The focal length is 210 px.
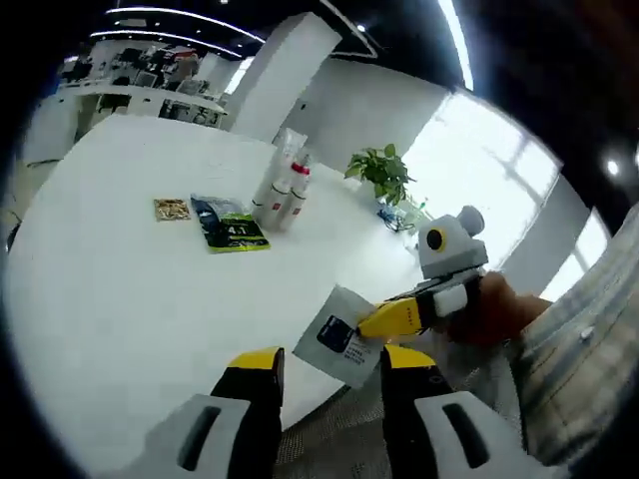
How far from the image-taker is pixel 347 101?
8.455ft

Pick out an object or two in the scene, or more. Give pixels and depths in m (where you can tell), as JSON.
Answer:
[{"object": "tabletop", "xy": [120, 299]}, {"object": "thin white sachet", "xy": [342, 334], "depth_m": 0.142}, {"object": "bottles", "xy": [284, 192], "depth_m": 0.356}, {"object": "green packet", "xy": [235, 228], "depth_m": 0.330}, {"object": "small brown packet", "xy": [171, 209], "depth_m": 0.268}, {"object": "potted plant", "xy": [383, 172], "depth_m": 1.043}]

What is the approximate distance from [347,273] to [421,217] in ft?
3.81

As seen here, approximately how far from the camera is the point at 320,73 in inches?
107.06

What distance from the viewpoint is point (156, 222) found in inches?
9.03

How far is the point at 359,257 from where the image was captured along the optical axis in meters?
0.53

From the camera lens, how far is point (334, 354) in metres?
0.14

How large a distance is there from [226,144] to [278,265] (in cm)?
65.7

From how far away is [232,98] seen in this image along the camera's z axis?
7.023 feet

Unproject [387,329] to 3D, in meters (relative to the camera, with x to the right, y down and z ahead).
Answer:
(0.043, 0.057, 0.145)

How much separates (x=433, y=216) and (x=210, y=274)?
2.49 meters

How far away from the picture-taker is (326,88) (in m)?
2.71

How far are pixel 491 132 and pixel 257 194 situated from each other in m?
2.83

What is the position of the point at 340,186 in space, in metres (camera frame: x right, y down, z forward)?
(0.066, -0.385, 1.183)

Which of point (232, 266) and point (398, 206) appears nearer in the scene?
point (232, 266)

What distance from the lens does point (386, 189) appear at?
105.2 cm

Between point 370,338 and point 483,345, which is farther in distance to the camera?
point 483,345

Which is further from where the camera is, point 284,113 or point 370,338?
point 284,113
